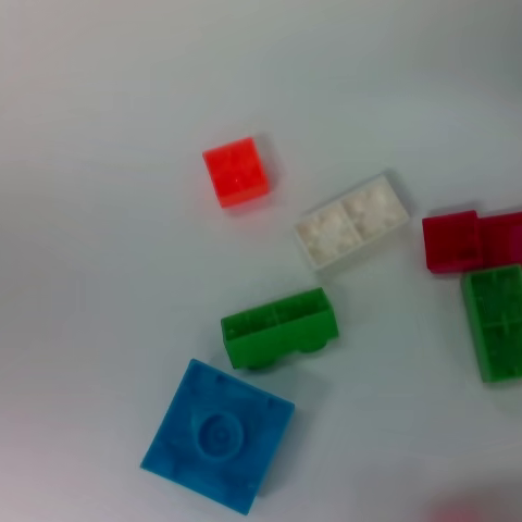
The camera's distance to the red block located at (235, 165) comes out to 201 mm.
The green block located at (498, 307) lies at roughly 194 mm from the camera.
From the image, the width of the red block located at (235, 165) is estimated at 16 mm.
Judging by eye, the blue block located at (218, 437) is 183 mm from the camera.
